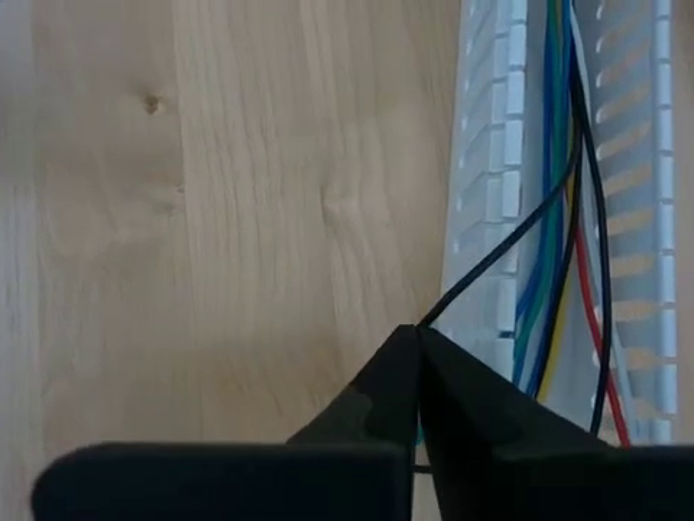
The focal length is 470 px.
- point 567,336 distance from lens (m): 0.154
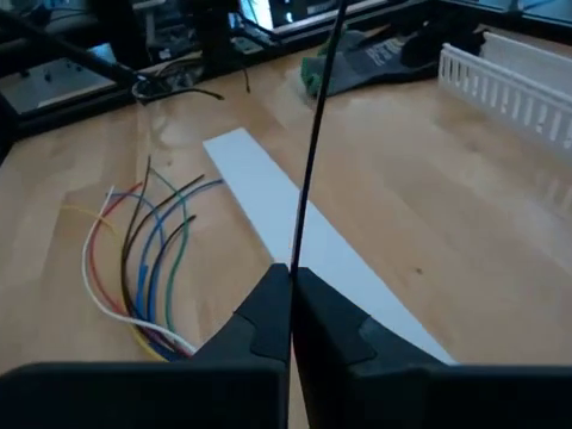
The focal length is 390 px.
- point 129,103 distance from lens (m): 0.595
